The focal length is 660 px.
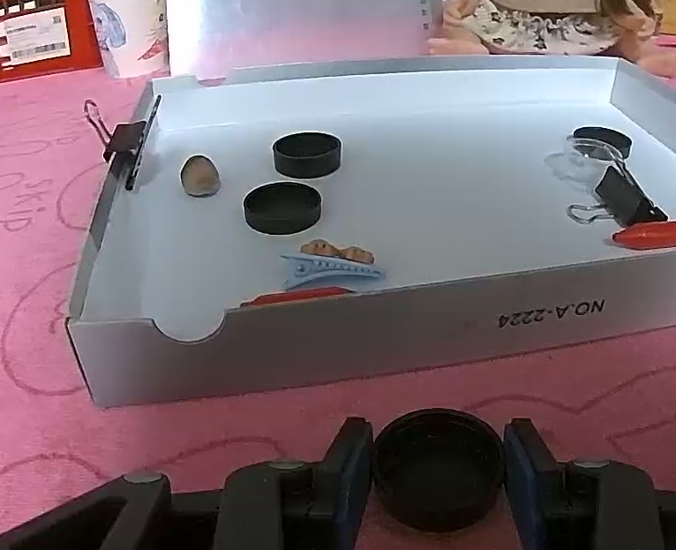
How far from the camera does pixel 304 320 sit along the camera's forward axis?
0.189 metres

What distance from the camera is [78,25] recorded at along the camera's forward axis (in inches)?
20.55

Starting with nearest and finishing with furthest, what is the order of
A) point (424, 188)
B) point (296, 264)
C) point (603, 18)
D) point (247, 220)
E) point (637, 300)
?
1. point (637, 300)
2. point (296, 264)
3. point (247, 220)
4. point (424, 188)
5. point (603, 18)

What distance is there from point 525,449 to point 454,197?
200 millimetres

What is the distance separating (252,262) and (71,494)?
0.396ft

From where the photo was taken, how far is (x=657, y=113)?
36.1 centimetres

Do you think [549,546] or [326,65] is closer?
[549,546]

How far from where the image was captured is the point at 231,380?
0.199 meters

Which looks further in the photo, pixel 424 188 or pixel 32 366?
pixel 424 188

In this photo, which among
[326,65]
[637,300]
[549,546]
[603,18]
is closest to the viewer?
[549,546]

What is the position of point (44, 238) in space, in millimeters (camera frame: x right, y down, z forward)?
(-140, -17, 291)

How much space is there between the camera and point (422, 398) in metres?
0.201

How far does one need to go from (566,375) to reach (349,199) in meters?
0.137

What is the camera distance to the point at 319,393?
20.3 cm

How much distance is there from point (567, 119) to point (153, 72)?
328mm

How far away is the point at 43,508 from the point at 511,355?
0.509 feet

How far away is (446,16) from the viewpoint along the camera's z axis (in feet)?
1.652

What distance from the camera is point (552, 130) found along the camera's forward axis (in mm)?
366

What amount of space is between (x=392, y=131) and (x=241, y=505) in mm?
300

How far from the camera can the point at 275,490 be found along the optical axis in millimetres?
93

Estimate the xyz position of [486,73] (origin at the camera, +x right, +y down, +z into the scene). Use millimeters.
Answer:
(91, -127, 394)

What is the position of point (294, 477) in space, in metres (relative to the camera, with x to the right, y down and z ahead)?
(-0.008, 0.032, 0.101)

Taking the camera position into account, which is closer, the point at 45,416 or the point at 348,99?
the point at 45,416
